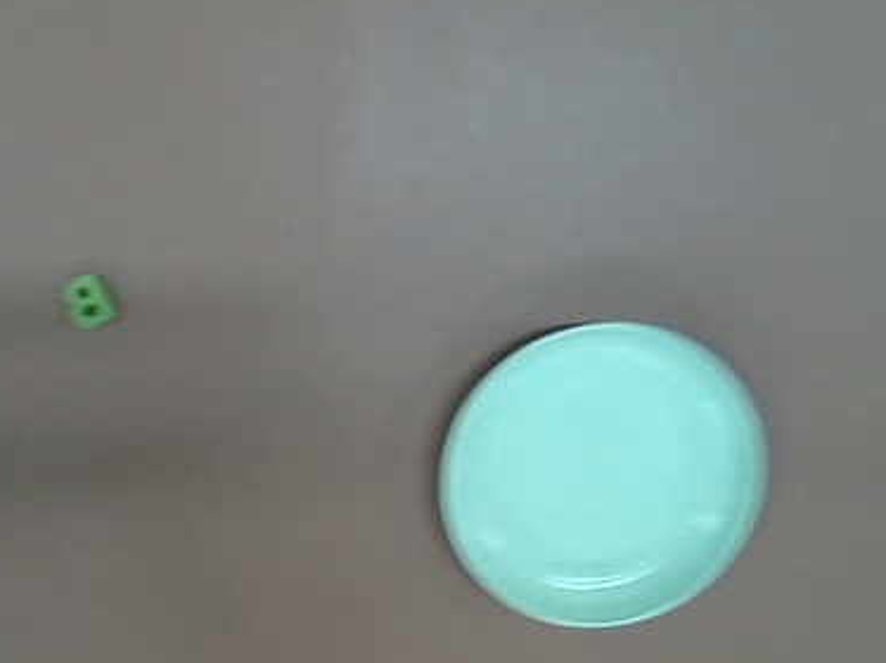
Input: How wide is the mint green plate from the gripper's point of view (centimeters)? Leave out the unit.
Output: 20.2
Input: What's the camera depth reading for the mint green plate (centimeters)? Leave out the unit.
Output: 58.9
